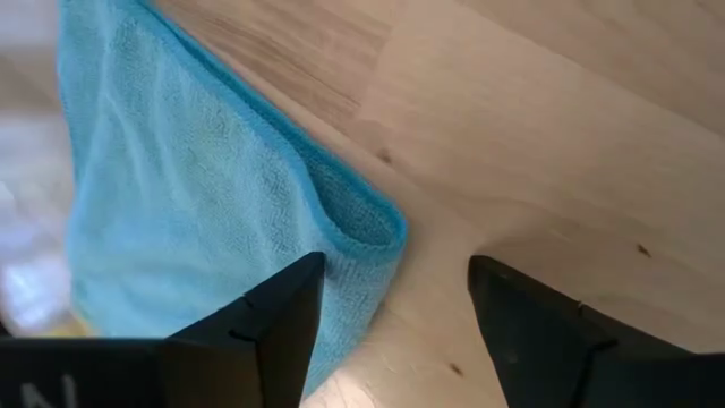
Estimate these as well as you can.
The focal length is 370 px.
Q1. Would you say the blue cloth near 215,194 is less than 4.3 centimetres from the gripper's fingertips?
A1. No

